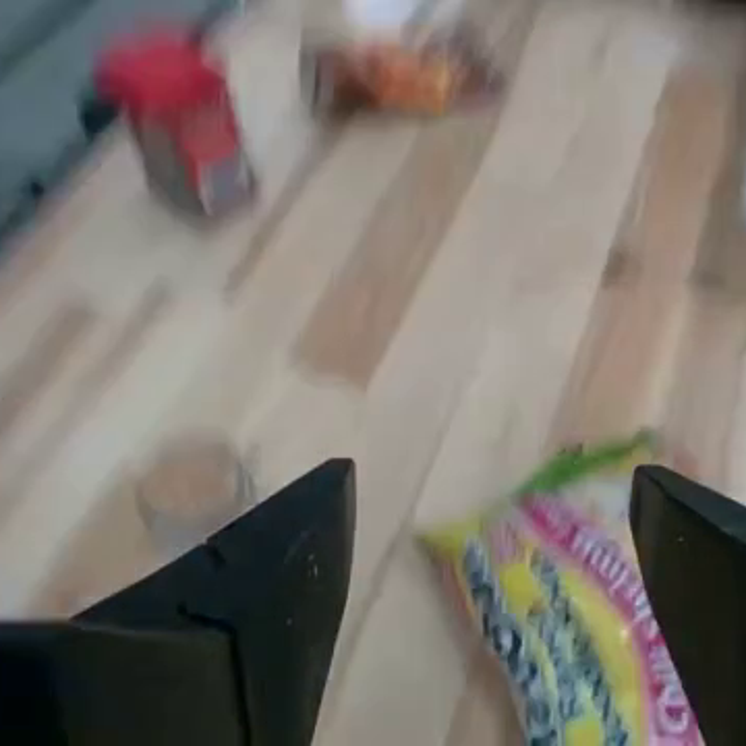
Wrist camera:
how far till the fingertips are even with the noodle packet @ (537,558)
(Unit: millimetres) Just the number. 105
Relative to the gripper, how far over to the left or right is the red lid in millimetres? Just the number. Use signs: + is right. -150
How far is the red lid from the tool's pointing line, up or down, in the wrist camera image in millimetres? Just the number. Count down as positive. -80
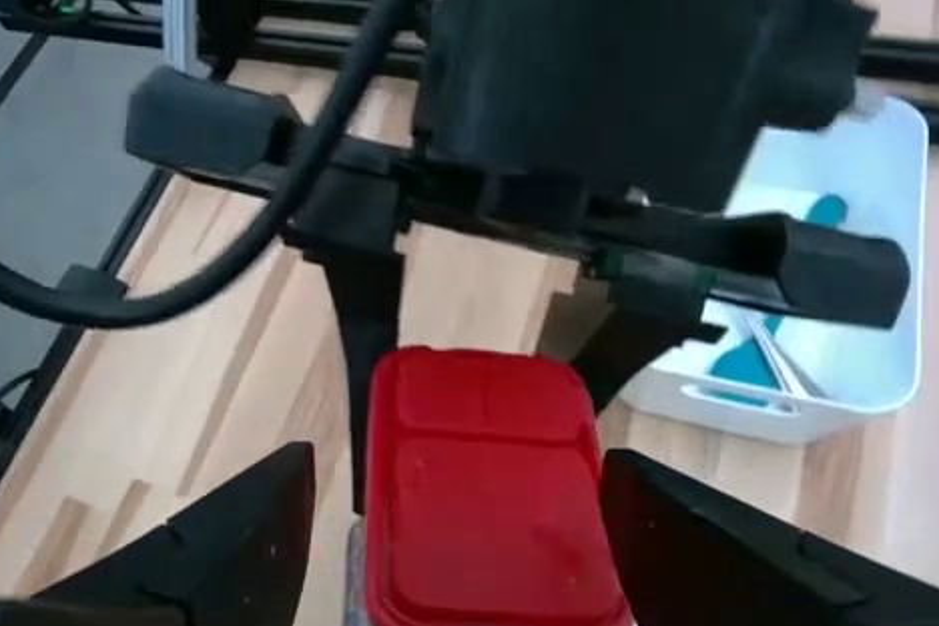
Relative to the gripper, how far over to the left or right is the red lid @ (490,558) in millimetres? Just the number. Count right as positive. +5
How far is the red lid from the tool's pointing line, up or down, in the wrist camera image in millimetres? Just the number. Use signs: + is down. +16
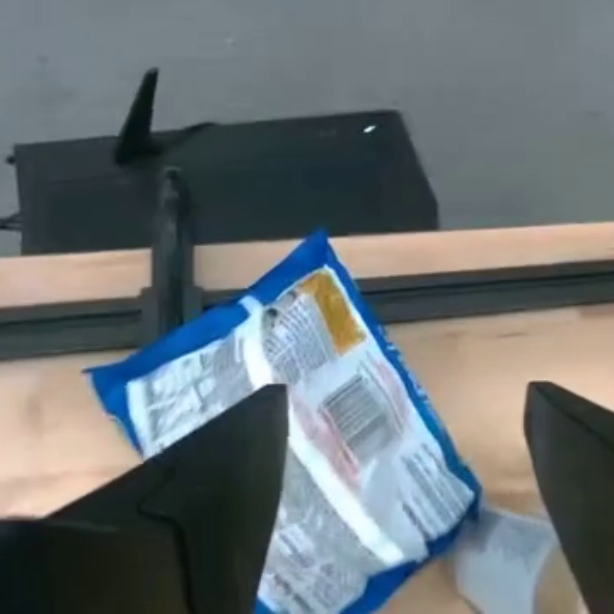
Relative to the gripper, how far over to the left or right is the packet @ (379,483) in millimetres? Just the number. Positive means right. -4
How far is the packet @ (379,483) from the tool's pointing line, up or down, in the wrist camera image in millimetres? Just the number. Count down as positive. +98
